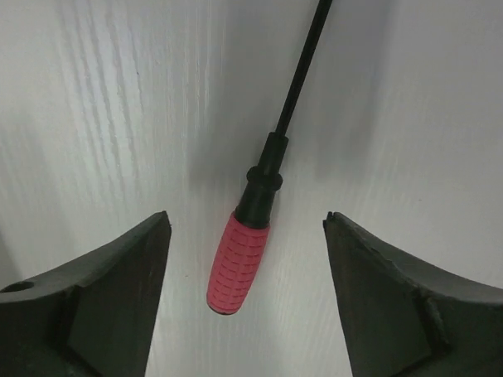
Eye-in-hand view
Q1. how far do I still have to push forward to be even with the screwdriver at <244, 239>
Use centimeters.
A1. 0.5 cm

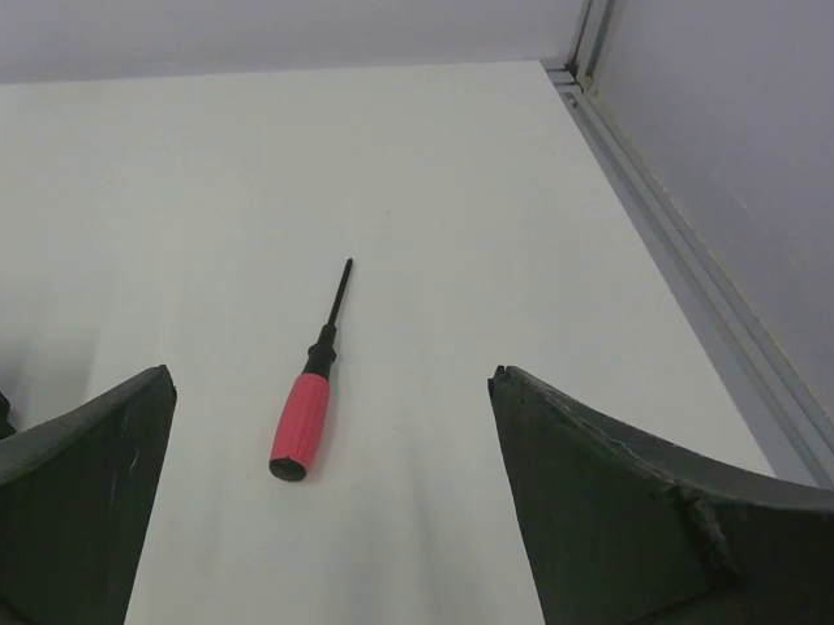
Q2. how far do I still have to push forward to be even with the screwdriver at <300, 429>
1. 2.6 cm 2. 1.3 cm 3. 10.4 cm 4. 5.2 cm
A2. 4. 5.2 cm

